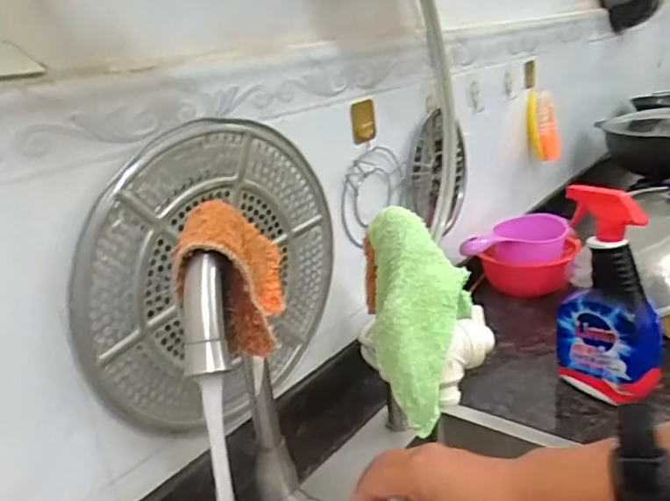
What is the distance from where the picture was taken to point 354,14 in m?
0.822

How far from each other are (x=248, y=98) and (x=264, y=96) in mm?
27

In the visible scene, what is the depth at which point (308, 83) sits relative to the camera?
0.705m

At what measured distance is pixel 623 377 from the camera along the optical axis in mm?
727

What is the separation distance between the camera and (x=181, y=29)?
86.6 cm

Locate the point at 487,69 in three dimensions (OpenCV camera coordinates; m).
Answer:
(0.300, -0.357, 1.139)

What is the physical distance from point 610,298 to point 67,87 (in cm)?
64.9

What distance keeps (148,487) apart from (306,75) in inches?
19.34

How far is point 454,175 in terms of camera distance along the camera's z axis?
1042mm

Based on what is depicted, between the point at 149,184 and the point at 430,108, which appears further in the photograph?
the point at 430,108

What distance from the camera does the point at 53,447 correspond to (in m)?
0.531

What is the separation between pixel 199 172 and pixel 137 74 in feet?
0.352

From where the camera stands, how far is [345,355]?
0.804m

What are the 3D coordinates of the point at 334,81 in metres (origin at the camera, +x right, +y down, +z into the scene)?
(-0.001, -0.218, 0.747)

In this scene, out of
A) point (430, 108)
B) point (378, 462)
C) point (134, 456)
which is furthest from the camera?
point (430, 108)

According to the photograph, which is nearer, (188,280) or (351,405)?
(188,280)

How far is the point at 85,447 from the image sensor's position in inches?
21.63

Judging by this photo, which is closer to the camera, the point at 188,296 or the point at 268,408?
the point at 188,296

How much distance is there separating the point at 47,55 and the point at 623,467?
1.702 ft

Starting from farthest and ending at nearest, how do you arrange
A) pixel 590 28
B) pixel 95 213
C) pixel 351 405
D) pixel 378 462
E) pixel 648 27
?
pixel 648 27 > pixel 590 28 > pixel 351 405 > pixel 95 213 > pixel 378 462

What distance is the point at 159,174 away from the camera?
0.542 metres

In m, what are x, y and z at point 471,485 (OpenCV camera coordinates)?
(0.095, 0.163, 0.401)

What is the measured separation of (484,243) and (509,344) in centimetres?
17.9
